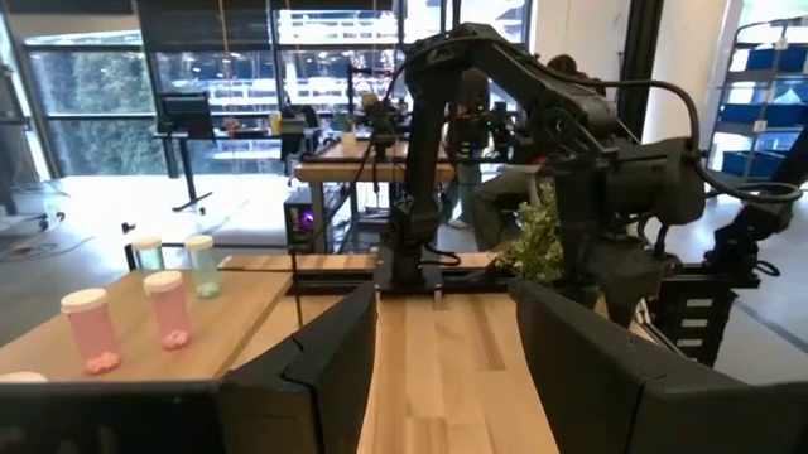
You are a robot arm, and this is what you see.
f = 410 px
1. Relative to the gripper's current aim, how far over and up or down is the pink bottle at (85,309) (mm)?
242 mm left and 97 mm down to line up with the pink bottle at (85,309).
